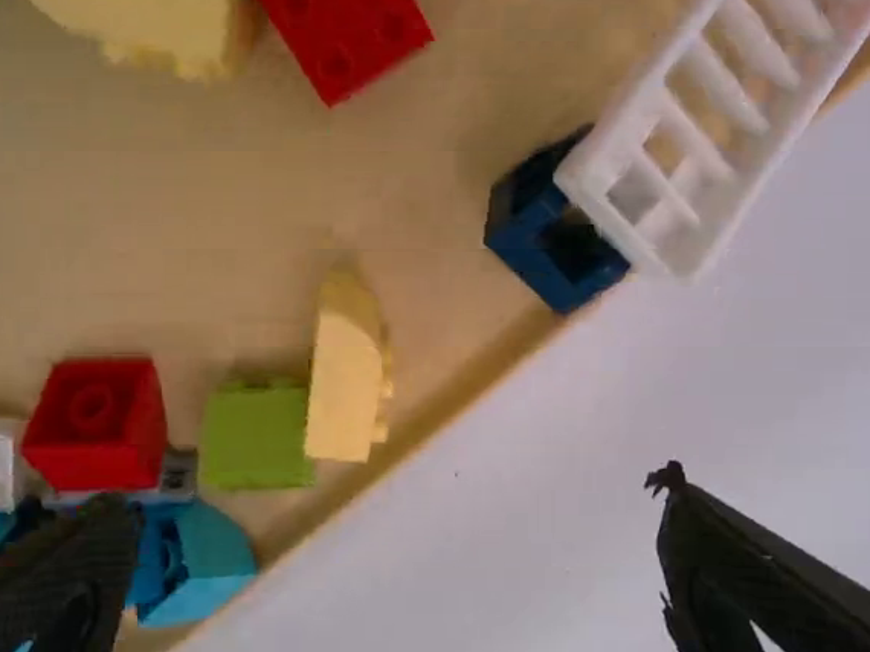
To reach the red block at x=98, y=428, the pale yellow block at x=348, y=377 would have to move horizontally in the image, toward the left.
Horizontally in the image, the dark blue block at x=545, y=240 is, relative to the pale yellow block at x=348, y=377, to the right.
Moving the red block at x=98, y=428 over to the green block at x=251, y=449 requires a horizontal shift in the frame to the right.
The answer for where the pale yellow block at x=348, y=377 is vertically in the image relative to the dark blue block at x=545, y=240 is down.
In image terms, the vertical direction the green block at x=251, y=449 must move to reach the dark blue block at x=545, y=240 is up.
